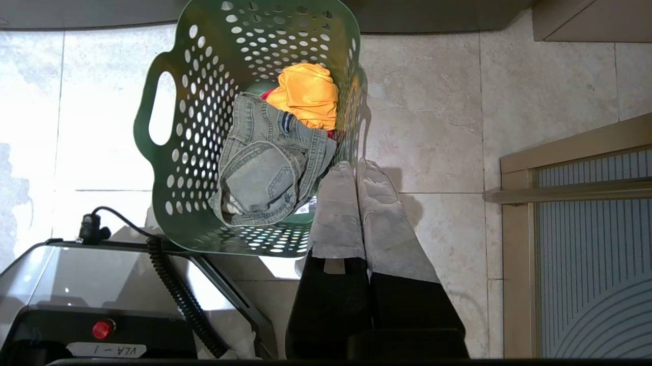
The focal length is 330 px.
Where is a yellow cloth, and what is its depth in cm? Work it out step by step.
Pixel: (304, 95)
Opposite edges: (297, 118), (326, 69)
Apparent size = √((326 - 297)² + (118 - 69)²) = 57 px
Physical size ≈ 11.1 cm
Depth = focal length · physical size / apparent size = 330 · 11.1 / 57 = 64.3 cm
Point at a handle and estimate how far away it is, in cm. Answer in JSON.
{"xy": [145, 145], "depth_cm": 42.2}
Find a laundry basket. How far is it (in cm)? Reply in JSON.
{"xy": [243, 38], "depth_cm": 59.3}
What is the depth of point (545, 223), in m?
0.638
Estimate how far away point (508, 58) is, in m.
0.791
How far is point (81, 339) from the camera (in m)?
0.480
